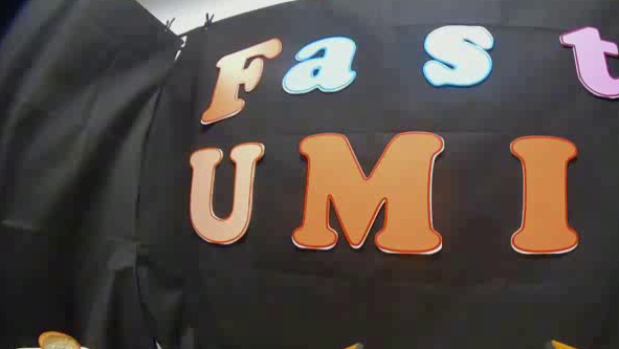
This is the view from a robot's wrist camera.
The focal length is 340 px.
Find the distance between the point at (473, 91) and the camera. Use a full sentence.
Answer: The point at (473, 91) is at a depth of 78.1 cm.
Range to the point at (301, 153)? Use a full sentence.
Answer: The point at (301, 153) has a depth from the camera of 94.7 cm.
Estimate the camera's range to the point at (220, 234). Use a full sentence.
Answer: The estimated depth of the point at (220, 234) from the camera is 101.9 cm.
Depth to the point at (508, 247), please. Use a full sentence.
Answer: Looking through the camera, the point at (508, 247) is about 63.0 cm away.
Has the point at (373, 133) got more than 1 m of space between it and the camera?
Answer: Nope.
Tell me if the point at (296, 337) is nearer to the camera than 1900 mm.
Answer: Yep.
